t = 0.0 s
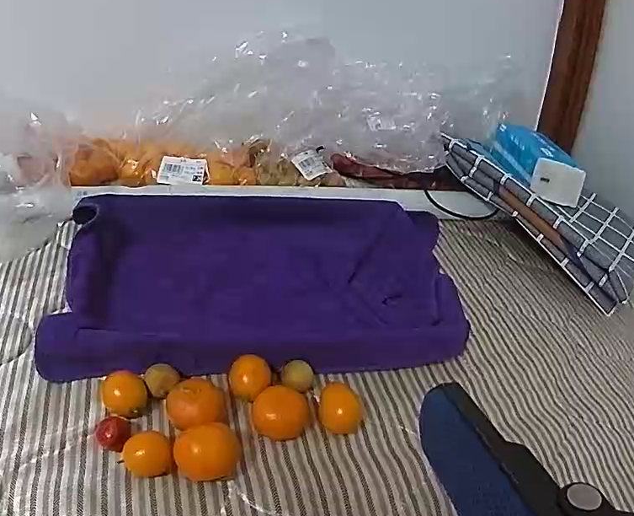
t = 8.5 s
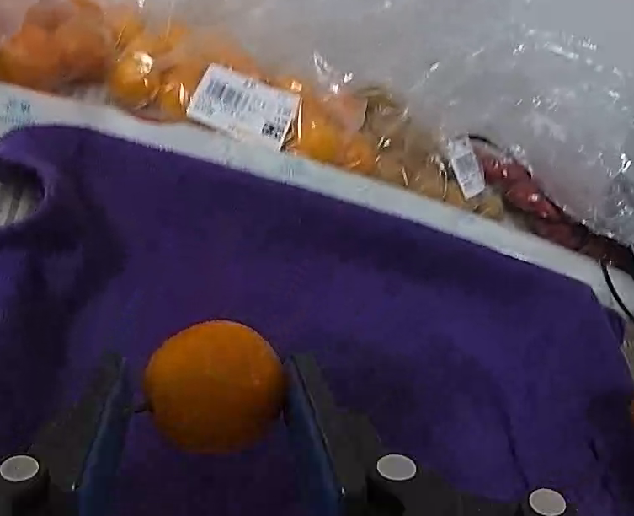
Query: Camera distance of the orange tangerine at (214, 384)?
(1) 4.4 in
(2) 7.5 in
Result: 1
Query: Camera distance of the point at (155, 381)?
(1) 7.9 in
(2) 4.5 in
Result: 2
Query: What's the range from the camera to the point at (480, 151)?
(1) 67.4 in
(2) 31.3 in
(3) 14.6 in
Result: 3
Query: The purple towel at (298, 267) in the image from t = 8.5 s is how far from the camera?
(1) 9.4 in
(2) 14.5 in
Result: 1
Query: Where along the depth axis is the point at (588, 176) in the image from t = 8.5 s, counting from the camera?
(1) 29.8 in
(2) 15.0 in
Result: 2
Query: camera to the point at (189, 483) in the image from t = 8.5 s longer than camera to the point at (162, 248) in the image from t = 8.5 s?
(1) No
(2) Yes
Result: 1
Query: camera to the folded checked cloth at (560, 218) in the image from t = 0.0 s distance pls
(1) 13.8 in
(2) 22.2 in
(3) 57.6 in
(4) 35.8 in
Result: 2
